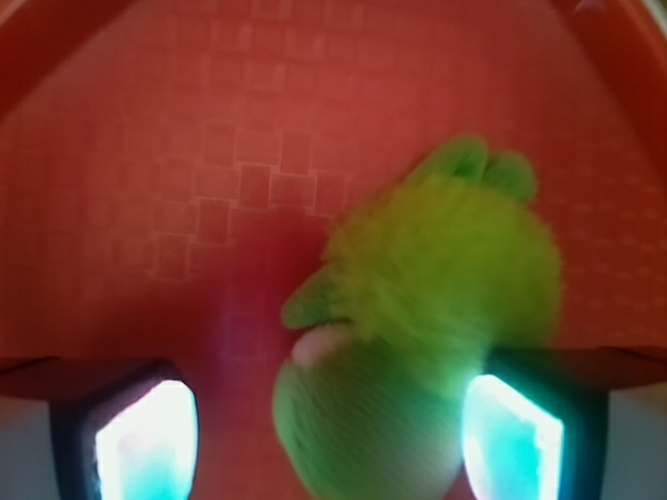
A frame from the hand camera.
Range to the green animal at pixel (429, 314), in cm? Approx. 5.4 centimeters
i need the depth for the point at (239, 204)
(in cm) Approx. 7.6 centimeters
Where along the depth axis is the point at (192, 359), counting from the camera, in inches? Approx. 2.9 inches
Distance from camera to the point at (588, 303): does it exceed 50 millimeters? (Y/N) Y
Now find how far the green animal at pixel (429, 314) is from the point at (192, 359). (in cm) Approx. 5.2 centimeters
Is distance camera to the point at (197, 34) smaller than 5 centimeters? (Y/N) N
